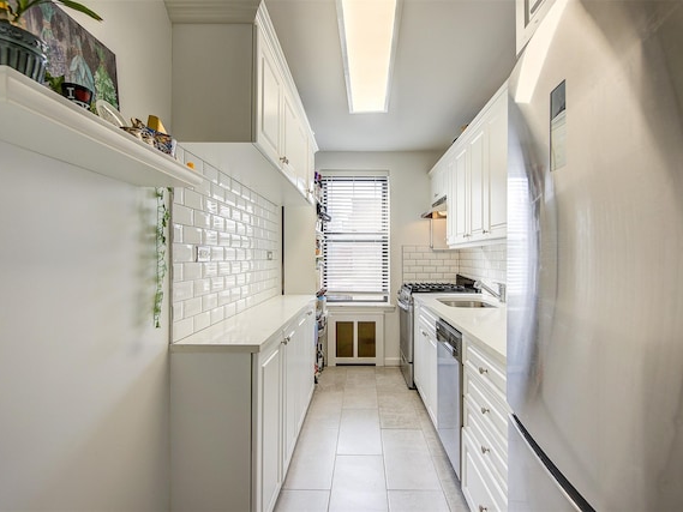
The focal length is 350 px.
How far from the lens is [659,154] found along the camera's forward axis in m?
0.44

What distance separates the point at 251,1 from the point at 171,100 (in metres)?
0.53

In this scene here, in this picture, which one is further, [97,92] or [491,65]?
[491,65]

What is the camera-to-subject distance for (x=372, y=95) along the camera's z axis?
2.85m

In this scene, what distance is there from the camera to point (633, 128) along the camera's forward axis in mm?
487

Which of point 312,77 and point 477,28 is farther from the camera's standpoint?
point 312,77

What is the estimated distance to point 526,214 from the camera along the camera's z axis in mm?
837

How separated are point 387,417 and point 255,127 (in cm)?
242

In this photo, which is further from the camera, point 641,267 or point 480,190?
point 480,190

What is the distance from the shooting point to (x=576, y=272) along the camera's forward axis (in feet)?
2.04

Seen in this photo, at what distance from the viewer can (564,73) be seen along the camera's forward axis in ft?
2.20

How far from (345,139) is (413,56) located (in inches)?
65.0

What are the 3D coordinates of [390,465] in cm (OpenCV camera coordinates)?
(31, 132, 218)

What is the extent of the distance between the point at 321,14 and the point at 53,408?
2092mm

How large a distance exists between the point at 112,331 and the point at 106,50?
890mm

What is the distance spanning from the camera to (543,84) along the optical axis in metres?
0.75

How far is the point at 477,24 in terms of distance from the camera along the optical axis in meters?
1.97

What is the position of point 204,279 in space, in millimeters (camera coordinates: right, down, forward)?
(-701, 124, 1830)

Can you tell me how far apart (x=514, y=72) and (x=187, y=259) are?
148cm

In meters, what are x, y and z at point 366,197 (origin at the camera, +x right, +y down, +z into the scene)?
(0.33, -0.74, 4.41)

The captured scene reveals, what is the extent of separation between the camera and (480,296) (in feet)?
10.7

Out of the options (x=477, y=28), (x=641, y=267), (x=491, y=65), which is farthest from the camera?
(x=491, y=65)

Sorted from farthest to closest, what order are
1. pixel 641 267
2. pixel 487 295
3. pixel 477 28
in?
pixel 487 295, pixel 477 28, pixel 641 267
